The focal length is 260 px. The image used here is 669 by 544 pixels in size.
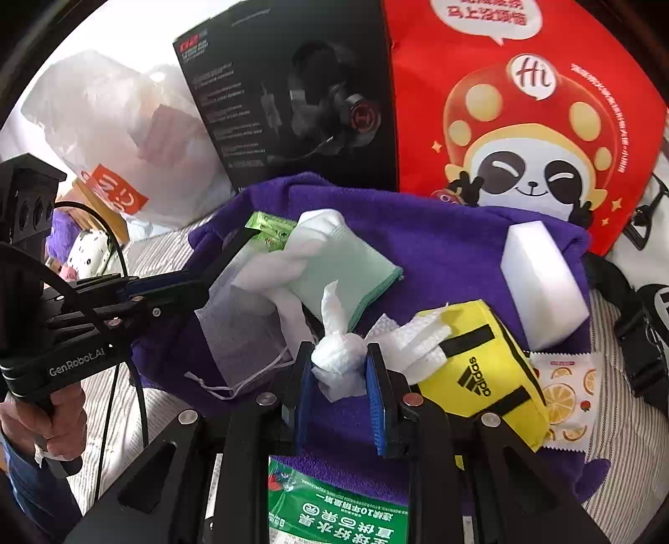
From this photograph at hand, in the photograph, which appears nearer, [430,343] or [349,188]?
[430,343]

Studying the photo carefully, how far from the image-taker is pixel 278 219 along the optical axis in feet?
0.72

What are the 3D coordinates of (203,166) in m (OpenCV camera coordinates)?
(-0.171, -0.147, 0.263)

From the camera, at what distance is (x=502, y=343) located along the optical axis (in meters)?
0.14

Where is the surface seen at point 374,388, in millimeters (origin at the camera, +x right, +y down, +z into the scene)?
(13, 39, 91)

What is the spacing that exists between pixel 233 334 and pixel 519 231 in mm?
226

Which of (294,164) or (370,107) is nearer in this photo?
(370,107)

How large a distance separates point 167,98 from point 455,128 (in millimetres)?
313

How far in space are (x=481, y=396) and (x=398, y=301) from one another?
0.09m

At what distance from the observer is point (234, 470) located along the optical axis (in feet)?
0.15

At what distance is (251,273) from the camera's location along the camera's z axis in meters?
0.14

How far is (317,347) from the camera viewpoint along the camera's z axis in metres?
0.12

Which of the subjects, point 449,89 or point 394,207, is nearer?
point 449,89

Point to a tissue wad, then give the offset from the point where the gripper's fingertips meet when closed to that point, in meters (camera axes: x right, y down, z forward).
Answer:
(339,356), offset (-0.002, -0.005, -0.021)

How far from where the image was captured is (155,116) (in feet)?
0.61

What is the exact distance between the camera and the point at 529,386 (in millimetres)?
112

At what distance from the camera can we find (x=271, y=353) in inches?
6.84

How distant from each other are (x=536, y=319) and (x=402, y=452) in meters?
0.13
